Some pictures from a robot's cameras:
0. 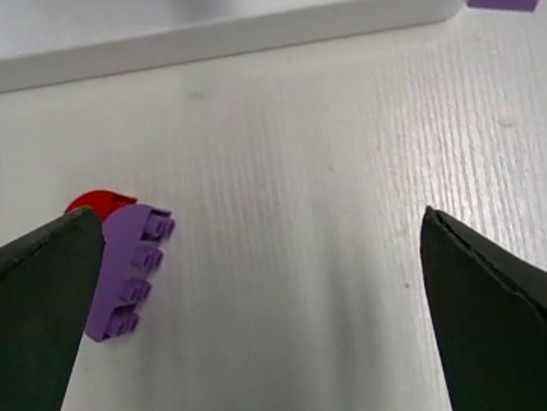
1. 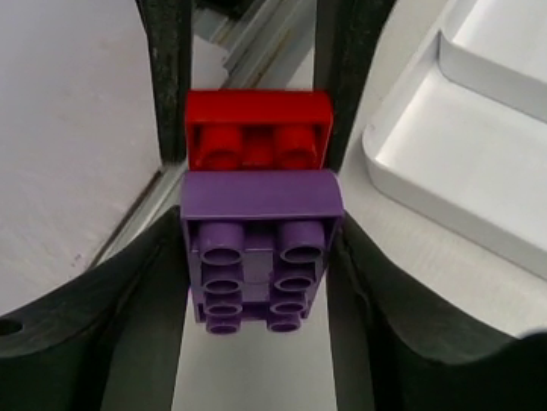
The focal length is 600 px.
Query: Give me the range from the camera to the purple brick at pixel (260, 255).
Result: 0.125 metres.
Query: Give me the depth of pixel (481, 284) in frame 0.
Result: 0.107 metres.
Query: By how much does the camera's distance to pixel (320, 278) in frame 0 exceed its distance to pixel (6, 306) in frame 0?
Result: 0.180 metres.
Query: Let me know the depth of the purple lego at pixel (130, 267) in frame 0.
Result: 0.269 metres.
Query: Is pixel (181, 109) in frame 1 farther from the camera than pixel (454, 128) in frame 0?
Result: No.
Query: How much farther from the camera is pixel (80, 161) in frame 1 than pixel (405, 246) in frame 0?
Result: 0.119 metres.
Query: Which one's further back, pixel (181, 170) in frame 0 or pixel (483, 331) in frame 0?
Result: Pixel (181, 170) in frame 0.
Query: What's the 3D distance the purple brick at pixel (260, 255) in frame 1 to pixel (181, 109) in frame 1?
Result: 0.039 metres.
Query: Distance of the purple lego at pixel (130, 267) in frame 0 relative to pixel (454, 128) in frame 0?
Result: 0.163 metres.
